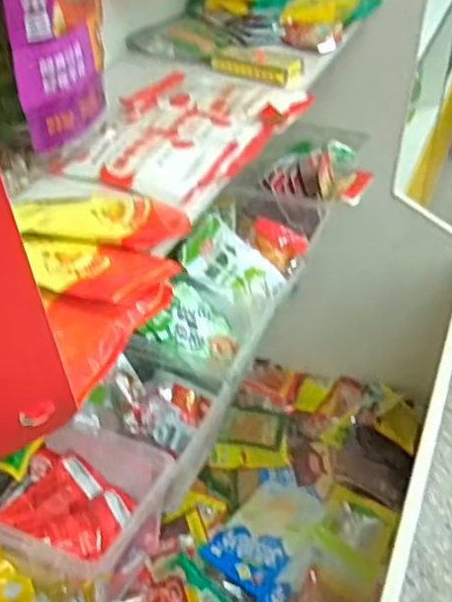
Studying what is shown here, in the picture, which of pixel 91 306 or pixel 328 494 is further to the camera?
pixel 328 494

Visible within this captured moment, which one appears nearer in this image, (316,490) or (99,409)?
(99,409)

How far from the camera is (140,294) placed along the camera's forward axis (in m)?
0.540

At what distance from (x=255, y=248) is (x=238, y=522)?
26.25 inches

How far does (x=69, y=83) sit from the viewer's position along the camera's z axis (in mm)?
685

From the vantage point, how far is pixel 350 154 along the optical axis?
1.393 meters

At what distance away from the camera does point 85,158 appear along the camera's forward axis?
0.778 metres

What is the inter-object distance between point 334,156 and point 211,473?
74.1cm

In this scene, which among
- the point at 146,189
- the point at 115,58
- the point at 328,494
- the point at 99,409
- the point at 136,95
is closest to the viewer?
the point at 146,189

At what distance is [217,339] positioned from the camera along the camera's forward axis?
0.914 meters

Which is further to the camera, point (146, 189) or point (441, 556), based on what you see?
point (441, 556)

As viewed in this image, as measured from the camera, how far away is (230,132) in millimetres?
802

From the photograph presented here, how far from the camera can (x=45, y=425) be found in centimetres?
41.7

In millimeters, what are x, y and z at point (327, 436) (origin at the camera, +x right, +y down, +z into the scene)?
(236, 316, 1657)

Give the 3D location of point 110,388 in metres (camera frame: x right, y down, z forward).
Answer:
(-0.141, 0.106, 0.844)

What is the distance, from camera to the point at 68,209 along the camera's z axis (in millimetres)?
606

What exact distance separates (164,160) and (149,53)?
44.2 cm

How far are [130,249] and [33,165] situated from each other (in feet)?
0.695

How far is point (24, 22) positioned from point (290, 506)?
113.6cm

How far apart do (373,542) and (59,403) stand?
3.852 feet

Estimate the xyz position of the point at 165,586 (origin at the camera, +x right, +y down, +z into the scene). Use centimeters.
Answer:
(-11.1, 51.9, 128.0)

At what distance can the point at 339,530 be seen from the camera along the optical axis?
1436mm

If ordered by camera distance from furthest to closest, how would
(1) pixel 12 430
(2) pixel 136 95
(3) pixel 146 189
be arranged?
1. (2) pixel 136 95
2. (3) pixel 146 189
3. (1) pixel 12 430
